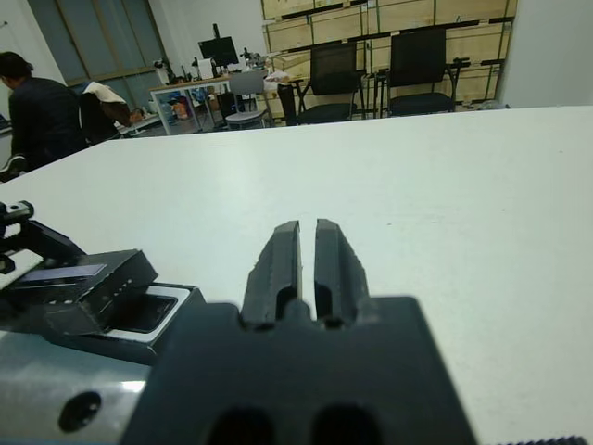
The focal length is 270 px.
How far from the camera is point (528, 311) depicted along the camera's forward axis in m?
0.164

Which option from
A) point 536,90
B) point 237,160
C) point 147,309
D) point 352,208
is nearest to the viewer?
point 147,309

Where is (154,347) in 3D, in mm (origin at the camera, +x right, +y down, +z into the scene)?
(-86, 62, 155)

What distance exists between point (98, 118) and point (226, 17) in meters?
2.982

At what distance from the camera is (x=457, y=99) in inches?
88.09

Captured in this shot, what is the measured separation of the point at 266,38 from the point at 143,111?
8.836ft

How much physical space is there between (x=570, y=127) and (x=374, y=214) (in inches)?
14.41

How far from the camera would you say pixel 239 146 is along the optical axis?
1.768 feet

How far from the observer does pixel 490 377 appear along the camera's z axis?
0.450 feet

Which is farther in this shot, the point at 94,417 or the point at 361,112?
the point at 361,112

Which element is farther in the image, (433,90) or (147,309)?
(433,90)

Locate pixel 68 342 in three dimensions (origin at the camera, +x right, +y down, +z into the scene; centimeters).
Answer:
(-15.9, 7.0, 18.0)

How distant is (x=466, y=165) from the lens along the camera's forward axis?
333mm

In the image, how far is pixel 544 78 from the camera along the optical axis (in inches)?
73.58

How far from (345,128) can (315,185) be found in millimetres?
251

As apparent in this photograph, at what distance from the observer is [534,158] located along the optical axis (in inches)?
12.86

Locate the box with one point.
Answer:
(187,307)

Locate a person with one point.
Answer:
(38, 111)

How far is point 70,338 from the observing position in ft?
0.576
